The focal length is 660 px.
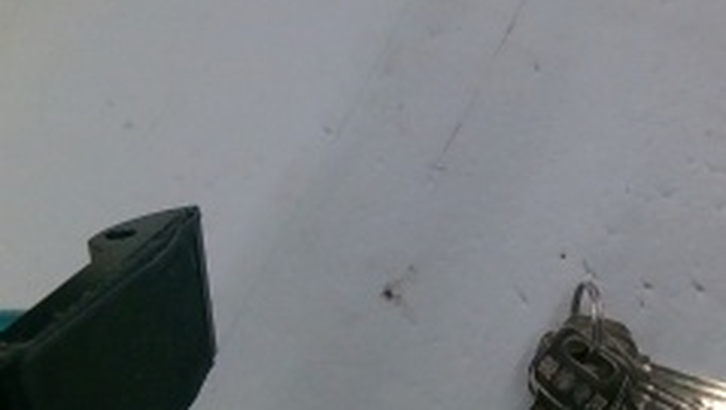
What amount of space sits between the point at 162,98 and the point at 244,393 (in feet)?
0.354

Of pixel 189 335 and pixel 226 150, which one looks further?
pixel 226 150

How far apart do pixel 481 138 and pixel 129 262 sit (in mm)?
149

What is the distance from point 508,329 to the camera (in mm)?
189

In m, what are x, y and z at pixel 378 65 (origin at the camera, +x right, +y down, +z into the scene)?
(0.006, -0.048, 0.227)

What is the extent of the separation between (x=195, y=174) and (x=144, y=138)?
0.083ft

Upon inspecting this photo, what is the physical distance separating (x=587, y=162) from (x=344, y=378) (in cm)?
9.9

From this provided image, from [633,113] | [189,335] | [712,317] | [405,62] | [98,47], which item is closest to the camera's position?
[189,335]

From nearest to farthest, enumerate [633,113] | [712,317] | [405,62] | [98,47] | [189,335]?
[189,335] → [712,317] → [633,113] → [405,62] → [98,47]

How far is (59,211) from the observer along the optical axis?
0.238m

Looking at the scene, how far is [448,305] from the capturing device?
0.642ft

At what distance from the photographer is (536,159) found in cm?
20.3

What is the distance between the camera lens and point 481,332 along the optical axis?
19.1cm

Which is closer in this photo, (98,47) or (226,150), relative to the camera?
(226,150)

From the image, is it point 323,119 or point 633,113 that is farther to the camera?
point 323,119

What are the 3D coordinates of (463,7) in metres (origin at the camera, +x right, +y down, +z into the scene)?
(0.035, -0.069, 0.227)

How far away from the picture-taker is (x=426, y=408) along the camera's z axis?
188 mm

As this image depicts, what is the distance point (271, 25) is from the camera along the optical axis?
24.3 centimetres

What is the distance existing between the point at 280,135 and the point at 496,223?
0.079 m

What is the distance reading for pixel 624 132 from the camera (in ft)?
0.653

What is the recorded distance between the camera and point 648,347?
0.178 metres

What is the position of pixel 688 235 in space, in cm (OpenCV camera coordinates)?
(9.6, 0.9, 18.4)

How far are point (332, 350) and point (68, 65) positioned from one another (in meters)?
0.148
